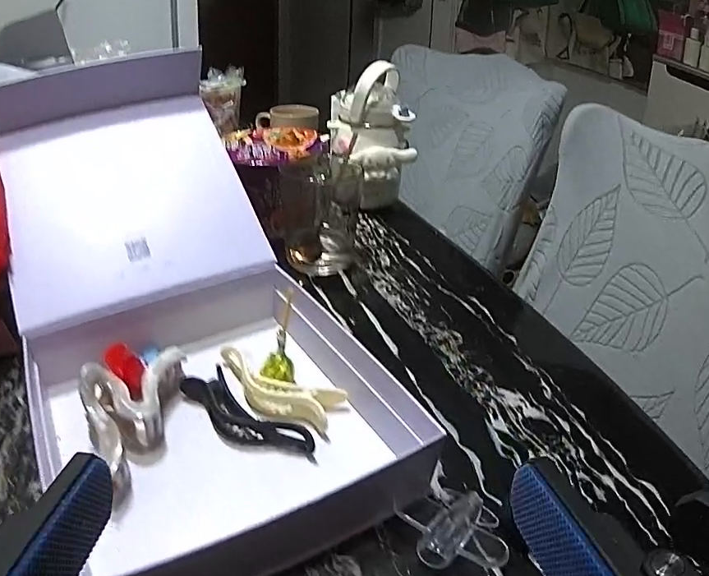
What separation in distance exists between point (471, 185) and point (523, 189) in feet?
0.35

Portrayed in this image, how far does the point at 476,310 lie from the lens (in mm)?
498

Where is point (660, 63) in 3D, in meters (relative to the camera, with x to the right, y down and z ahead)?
(1.072, -0.778, 1.387)

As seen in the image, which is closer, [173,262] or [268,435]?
[268,435]

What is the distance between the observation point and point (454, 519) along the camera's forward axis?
27.2cm

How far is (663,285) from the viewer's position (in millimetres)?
489

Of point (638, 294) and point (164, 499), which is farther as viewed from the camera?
point (638, 294)

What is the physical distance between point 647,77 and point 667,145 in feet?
6.98

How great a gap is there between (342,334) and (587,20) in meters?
2.44

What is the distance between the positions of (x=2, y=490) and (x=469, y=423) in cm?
34.7

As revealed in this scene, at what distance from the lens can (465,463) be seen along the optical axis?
33.4 cm

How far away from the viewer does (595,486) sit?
0.32 metres

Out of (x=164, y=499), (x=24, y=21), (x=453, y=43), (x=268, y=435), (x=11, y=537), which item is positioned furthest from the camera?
(x=453, y=43)

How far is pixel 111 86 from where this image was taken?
0.43 m

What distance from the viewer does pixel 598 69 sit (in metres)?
2.14

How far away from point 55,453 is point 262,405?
0.500 feet

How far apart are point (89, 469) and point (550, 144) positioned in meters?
0.79

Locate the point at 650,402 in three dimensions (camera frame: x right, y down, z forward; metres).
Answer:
(0.331, 0.120, 0.480)

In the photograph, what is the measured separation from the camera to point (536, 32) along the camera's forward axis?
194.6 cm

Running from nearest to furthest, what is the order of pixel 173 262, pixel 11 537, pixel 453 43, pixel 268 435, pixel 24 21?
pixel 11 537
pixel 268 435
pixel 173 262
pixel 24 21
pixel 453 43

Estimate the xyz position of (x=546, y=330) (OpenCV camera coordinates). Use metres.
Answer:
(0.192, 0.041, 0.476)

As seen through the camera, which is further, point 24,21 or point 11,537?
point 24,21

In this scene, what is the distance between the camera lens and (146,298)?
14.60 inches
